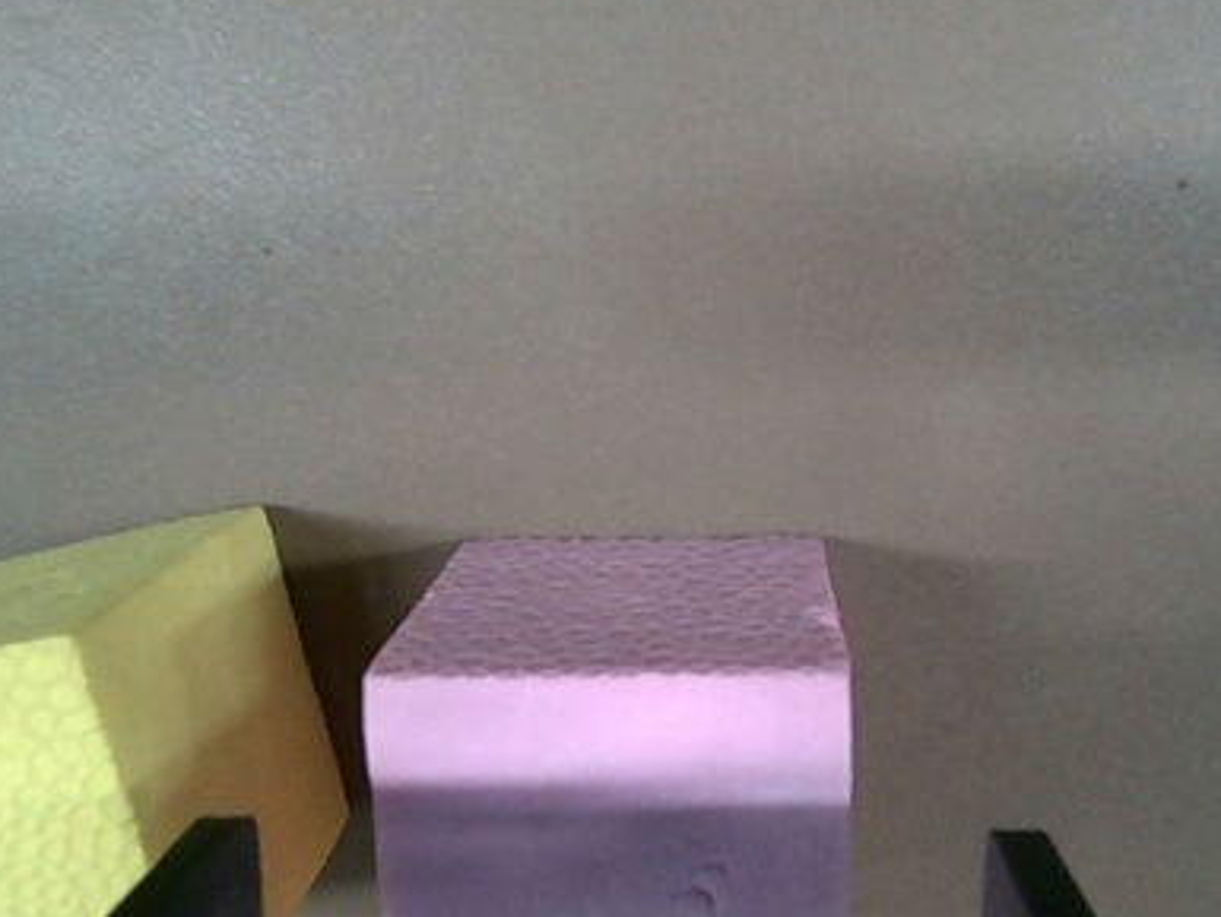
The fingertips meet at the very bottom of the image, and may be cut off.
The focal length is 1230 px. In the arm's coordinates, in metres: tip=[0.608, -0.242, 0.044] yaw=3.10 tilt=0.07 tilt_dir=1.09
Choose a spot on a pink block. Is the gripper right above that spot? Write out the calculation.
Pink block: pixel (610, 721)
Going straight down, the gripper lands at: (623, 890)
Error right in the picture ≈ 0.000 m
Error up in the picture ≈ 0.028 m
Picture right, in the arm's axes = (cos(yaw), sin(yaw)) = (cos(3.10), sin(3.10)) = (-0.999, 0.042)
Picture up, in the arm's axes = (-sin(yaw), cos(yaw)) = (-0.042, -0.999)
Move = error right · picture right + error up · picture up = 0.000 · (-0.999, 0.042) + 0.028 · (-0.042, -0.999) = (-0.001, -0.028) m
Target = tip + move = (0.608, -0.242) + (-0.001, -0.028) = (0.607, -0.270) m
Distance to move = √((-0.001)² + (-0.028)²) = 0.028 m
Lined up (within 0.02 m)? 0.028 ≥ 0.02, so no
